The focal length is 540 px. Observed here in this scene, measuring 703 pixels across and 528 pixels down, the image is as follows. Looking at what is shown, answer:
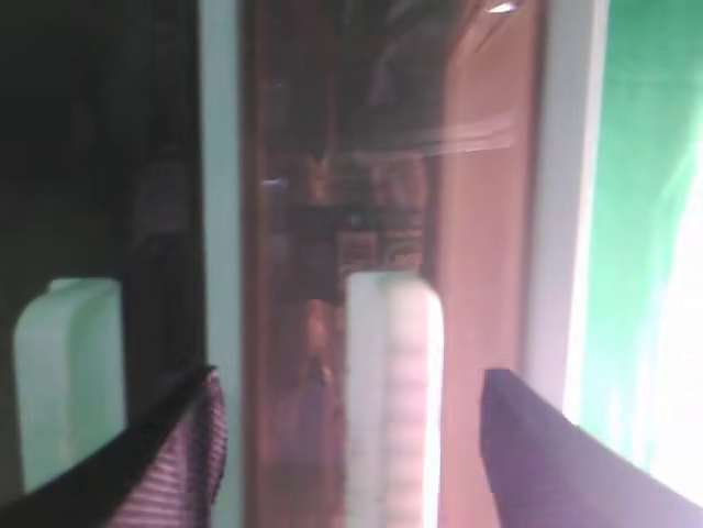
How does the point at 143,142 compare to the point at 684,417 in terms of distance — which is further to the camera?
the point at 684,417

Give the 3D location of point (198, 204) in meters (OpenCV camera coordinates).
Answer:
(-0.044, -0.011, 0.153)

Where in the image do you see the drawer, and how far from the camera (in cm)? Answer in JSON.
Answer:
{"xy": [330, 220], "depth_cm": 15.5}

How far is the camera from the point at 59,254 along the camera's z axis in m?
0.159

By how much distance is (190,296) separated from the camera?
15.6 centimetres

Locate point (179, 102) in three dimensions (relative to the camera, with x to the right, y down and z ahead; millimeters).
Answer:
(-49, -39, 151)

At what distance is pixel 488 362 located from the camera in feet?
0.530

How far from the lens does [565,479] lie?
0.078 meters

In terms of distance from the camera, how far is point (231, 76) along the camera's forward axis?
14.7cm

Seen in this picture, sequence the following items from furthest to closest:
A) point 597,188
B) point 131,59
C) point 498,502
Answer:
point 597,188
point 131,59
point 498,502

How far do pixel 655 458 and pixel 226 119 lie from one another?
0.388 meters

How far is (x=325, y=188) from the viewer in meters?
0.155

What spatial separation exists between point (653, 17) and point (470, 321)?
29.7 cm

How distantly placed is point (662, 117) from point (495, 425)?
0.325m

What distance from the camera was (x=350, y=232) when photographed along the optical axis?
15.5 cm

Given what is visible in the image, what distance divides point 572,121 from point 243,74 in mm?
91

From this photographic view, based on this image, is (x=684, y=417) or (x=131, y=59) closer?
(x=131, y=59)

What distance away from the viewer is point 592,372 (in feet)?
1.244
